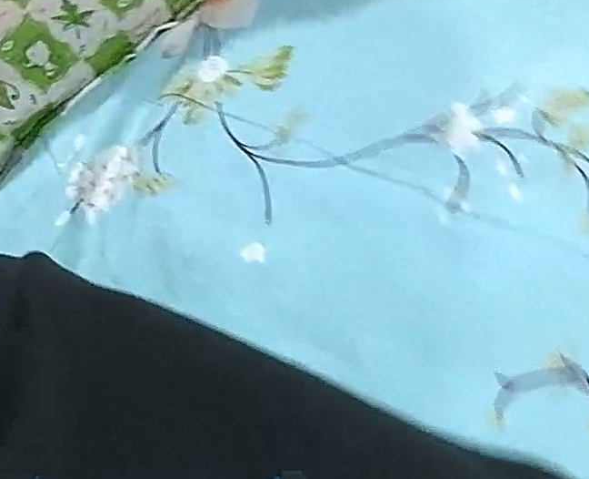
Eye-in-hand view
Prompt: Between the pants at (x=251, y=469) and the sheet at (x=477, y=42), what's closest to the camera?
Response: the pants

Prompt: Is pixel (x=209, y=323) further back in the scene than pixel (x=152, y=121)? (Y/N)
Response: N

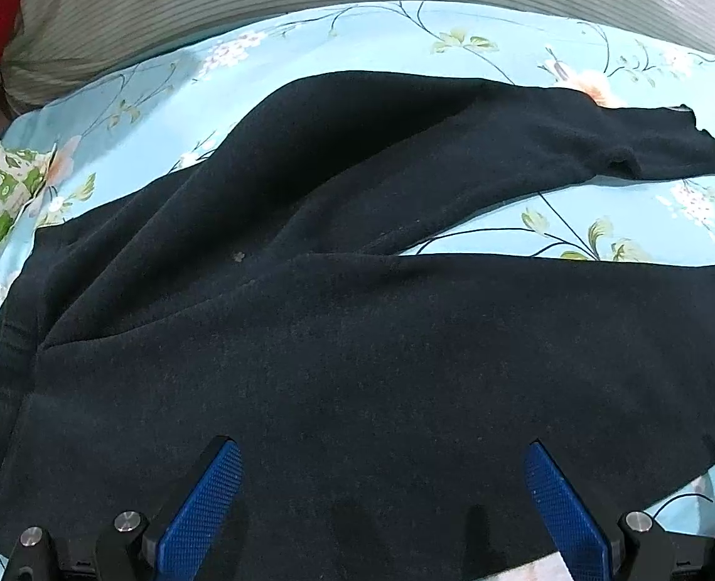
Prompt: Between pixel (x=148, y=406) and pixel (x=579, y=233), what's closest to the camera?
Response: pixel (x=148, y=406)

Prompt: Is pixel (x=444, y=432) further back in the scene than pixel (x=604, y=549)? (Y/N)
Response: Y

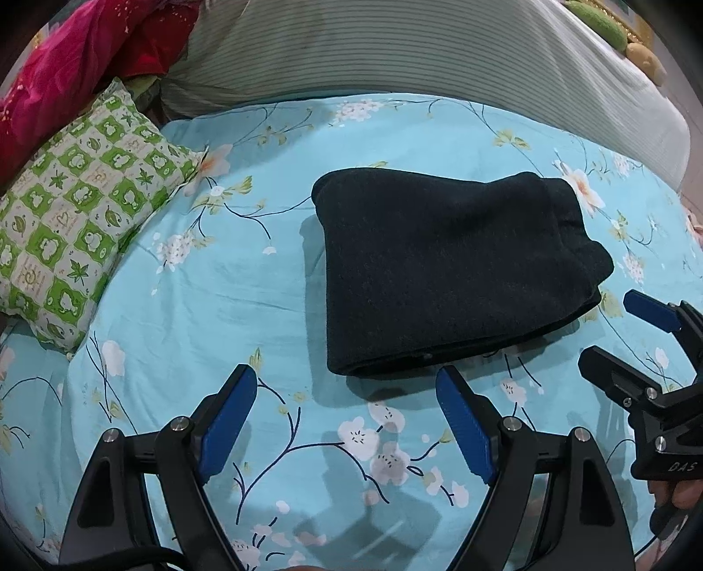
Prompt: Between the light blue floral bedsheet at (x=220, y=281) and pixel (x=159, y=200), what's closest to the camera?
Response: the light blue floral bedsheet at (x=220, y=281)

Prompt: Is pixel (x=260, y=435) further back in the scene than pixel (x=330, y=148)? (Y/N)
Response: N

